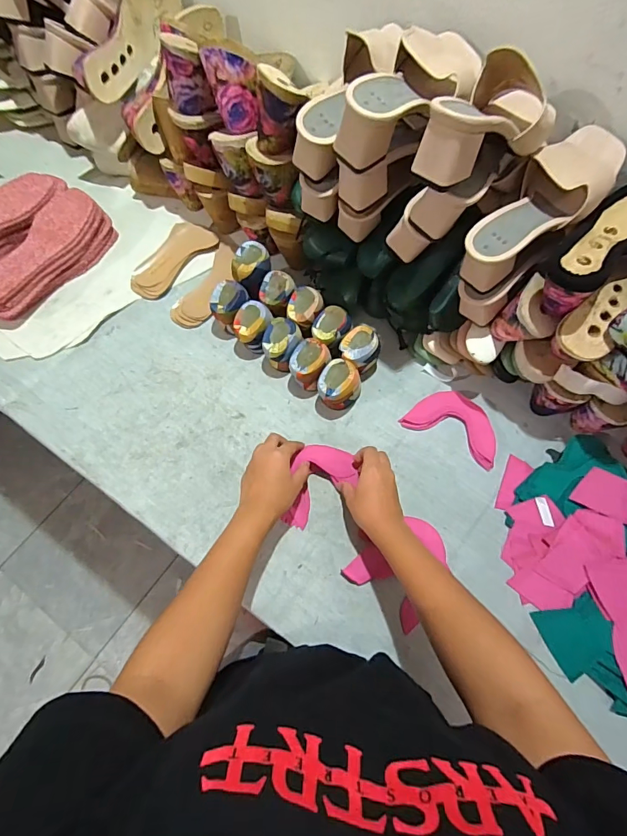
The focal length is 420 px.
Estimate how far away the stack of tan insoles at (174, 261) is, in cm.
72.6
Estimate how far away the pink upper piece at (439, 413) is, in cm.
63.0
